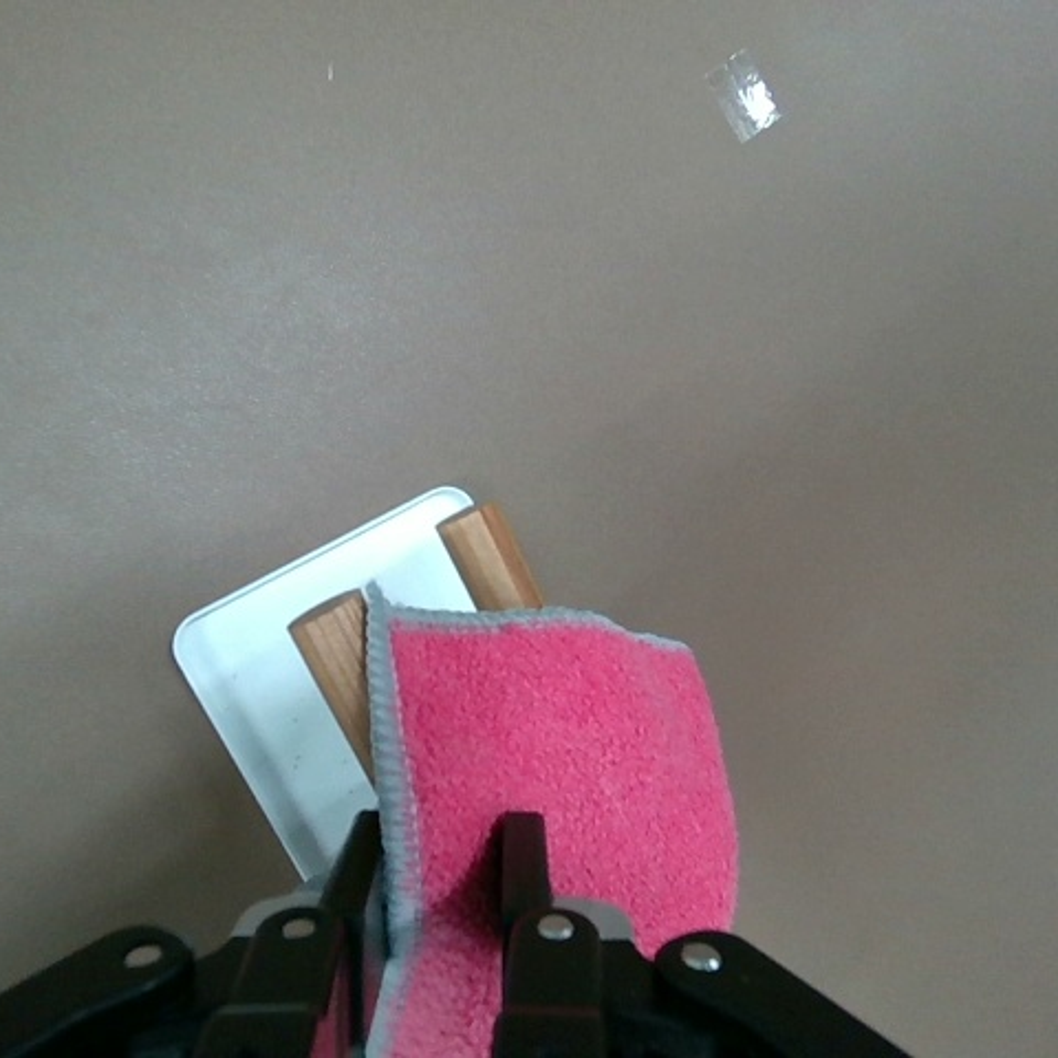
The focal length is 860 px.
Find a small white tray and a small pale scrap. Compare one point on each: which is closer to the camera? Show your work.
Small white tray: at (241, 662), depth: about 26.5 cm
Small pale scrap: at (737, 82), depth: about 33.2 cm
Compare the depths: 26.5 < 33.2
Answer: small white tray
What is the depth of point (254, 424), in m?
0.269
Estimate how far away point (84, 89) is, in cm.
25.2
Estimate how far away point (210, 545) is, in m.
0.265
